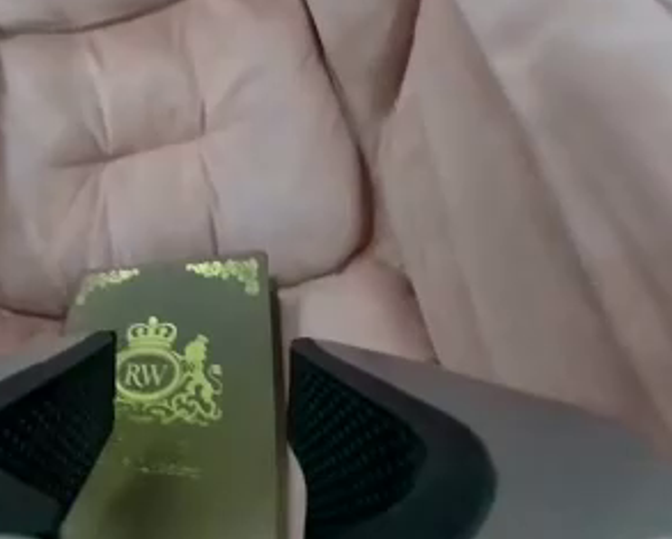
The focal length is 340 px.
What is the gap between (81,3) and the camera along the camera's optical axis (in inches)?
8.17

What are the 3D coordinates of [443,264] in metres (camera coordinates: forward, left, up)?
(0.191, -0.056, 0.001)

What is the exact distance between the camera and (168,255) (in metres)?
0.271

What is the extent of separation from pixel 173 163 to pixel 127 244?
85 millimetres

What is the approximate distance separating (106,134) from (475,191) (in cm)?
30.4

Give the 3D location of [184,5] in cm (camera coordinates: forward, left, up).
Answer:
(24.9, 13.2, 25.4)

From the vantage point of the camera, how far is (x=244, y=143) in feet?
0.867

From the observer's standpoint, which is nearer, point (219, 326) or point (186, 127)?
point (219, 326)

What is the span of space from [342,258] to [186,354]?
133 millimetres

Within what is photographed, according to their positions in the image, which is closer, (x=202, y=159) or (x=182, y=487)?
(x=182, y=487)

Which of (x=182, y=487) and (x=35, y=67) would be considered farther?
(x=35, y=67)

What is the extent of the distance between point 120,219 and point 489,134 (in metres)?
0.281

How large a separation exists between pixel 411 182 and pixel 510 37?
0.099m

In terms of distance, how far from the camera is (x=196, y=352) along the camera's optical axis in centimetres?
21.8

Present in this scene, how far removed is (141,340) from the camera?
21.8 cm

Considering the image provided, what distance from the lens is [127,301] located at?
0.754ft

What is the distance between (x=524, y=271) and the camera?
0.138 m

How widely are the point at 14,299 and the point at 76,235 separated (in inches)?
3.42

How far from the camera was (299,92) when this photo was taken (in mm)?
256

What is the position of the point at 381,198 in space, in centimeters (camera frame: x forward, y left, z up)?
(26.3, -3.5, 5.1)

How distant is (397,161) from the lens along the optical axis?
9.00 inches
